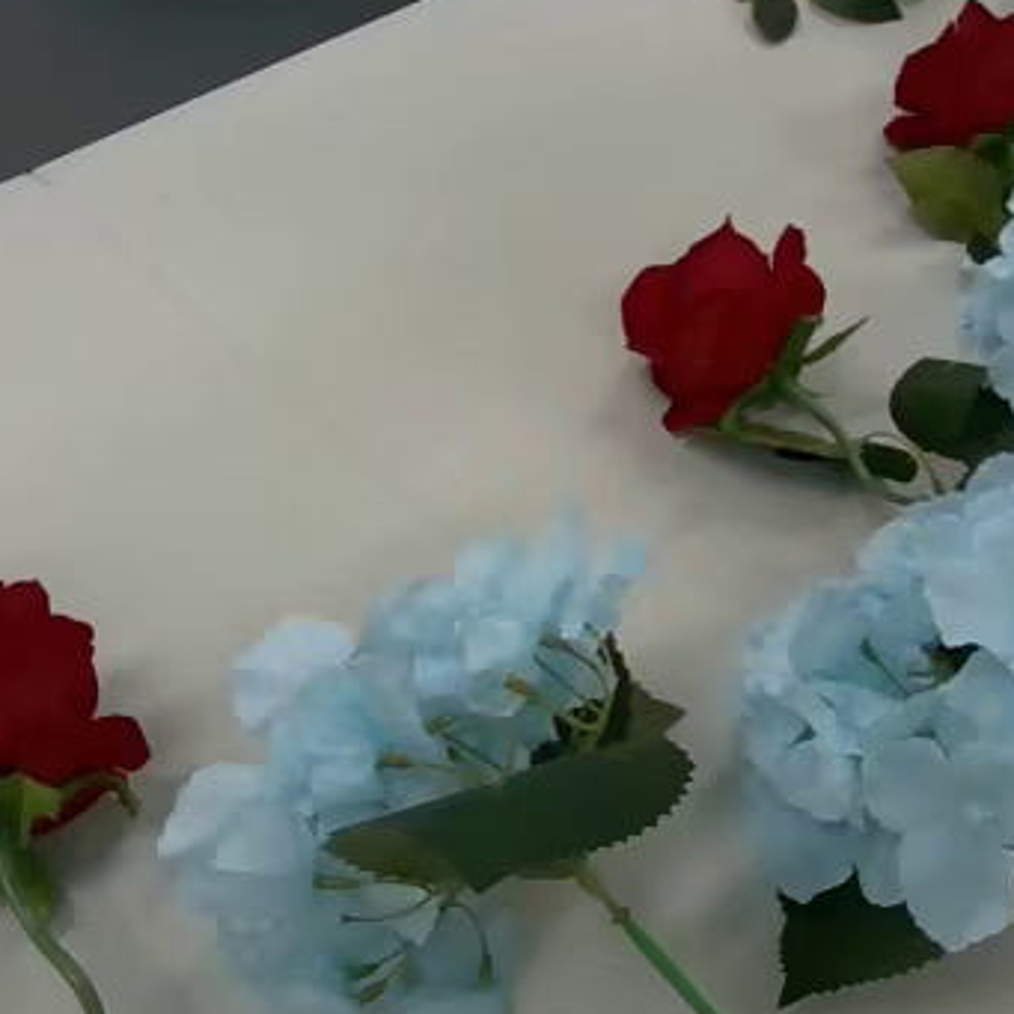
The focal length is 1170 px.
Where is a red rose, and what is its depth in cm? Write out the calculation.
Position in the image: (709, 325)
Edge pixels: (653, 362), (809, 270)
Apparent span = √((809 - 653)² + (362 - 270)²) = 181 px
Physical span ≈ 7.1 cm
Depth = focal length · physical span / apparent span = 1170 · 7.1 / 181 = 45.9 cm
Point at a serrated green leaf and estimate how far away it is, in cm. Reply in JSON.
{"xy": [834, 941], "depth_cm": 35.6}
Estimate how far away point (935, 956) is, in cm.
33.3
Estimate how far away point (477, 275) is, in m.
0.528
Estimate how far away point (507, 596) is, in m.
0.317
